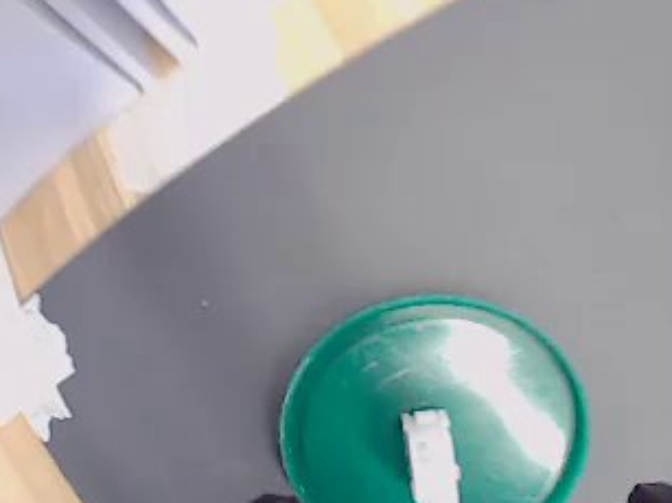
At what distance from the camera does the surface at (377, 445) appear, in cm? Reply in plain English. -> Along the camera's viewing axis, the surface at (377, 445) is 16.6 cm out.
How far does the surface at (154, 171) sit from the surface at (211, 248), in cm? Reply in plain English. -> The vector from the surface at (211, 248) to the surface at (154, 171) has a length of 3.0 cm.
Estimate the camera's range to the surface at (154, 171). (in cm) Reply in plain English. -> Along the camera's viewing axis, the surface at (154, 171) is 17.6 cm out.
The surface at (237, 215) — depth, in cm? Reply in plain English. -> The distance between the camera and the surface at (237, 215) comes out to 17.3 cm.
